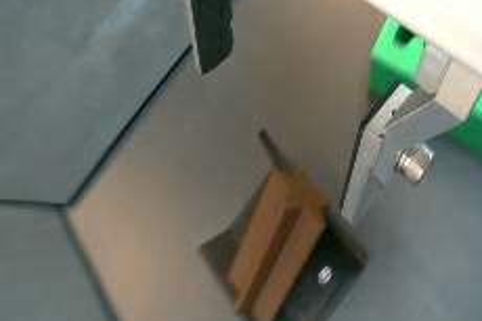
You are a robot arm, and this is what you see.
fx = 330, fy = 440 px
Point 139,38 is 3.8 cm above the tabletop.
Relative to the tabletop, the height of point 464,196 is 0.0 cm.
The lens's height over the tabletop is 33.3 cm.
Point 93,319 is 1.9 cm above the tabletop.
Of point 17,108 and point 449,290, point 449,290 is lower.
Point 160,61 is 1.7 cm above the tabletop.
